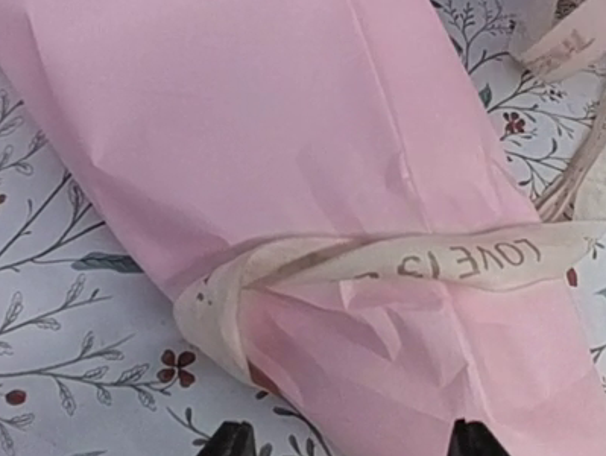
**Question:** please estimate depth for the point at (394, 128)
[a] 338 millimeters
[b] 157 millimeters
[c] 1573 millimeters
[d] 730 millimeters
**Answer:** [b]

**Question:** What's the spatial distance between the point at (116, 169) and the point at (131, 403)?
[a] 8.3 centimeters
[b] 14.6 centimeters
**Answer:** [a]

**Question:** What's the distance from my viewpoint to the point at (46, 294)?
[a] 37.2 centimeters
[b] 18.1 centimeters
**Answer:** [b]

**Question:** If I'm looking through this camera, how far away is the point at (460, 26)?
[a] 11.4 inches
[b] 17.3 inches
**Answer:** [a]

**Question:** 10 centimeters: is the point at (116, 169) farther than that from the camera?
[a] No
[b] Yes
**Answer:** [b]

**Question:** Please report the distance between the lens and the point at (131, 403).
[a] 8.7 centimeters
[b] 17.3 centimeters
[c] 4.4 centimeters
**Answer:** [b]

